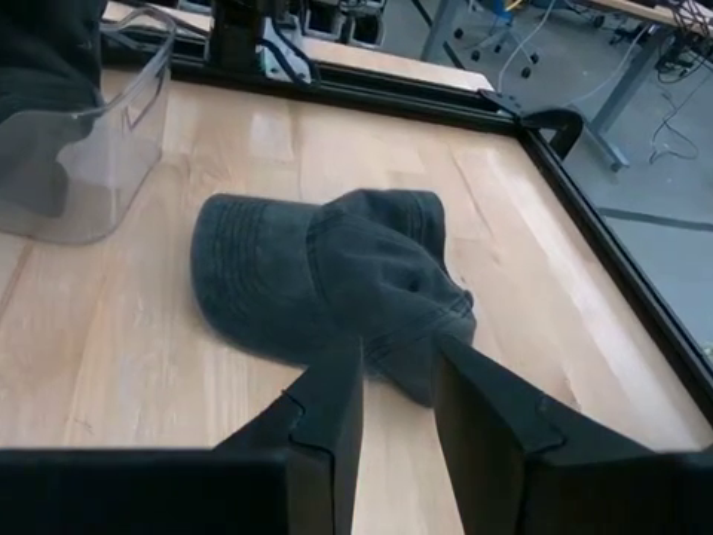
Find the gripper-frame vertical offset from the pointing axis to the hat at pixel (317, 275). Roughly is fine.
The gripper's vertical error to the hat at pixel (317, 275), expressed in its own frame, is 6cm down.
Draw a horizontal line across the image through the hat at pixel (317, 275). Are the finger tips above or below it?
In the image, the finger tips are below the hat at pixel (317, 275).
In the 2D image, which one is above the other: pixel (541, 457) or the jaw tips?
In the 2D image, the jaw tips are above pixel (541, 457).
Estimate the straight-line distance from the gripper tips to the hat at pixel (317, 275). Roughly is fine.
The hat at pixel (317, 275) lies roughly 20cm from the fingertips.
